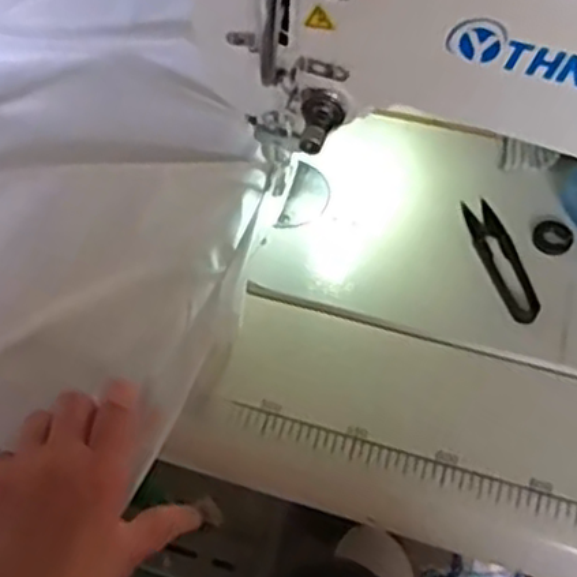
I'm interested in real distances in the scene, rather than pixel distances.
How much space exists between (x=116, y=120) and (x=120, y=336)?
0.576 feet

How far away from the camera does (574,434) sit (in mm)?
510

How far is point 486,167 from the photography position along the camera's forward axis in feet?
2.054

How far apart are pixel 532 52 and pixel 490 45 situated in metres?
0.019

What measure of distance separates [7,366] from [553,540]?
324 mm

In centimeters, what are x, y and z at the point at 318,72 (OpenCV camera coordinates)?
(1.5, -11.3, 47.0)

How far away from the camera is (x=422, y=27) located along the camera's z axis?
0.429 metres

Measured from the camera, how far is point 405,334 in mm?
546

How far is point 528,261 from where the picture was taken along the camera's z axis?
585 millimetres

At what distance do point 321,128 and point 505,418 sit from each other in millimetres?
195

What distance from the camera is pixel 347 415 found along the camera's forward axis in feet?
1.702

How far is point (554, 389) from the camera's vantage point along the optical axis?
1.707ft

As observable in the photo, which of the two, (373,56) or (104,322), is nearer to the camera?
(373,56)

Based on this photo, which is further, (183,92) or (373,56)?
(183,92)

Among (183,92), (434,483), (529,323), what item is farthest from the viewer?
(183,92)

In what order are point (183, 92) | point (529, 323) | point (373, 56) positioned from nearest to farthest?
1. point (373, 56)
2. point (529, 323)
3. point (183, 92)

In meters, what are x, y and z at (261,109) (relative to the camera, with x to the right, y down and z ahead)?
(-0.017, -0.108, 0.534)

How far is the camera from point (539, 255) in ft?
1.929

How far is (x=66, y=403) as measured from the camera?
1.584 ft

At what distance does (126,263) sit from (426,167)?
0.724 feet

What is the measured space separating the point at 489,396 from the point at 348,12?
0.231m

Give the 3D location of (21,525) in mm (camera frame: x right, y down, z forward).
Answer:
(-129, 115, 419)

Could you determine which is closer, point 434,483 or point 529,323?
point 434,483
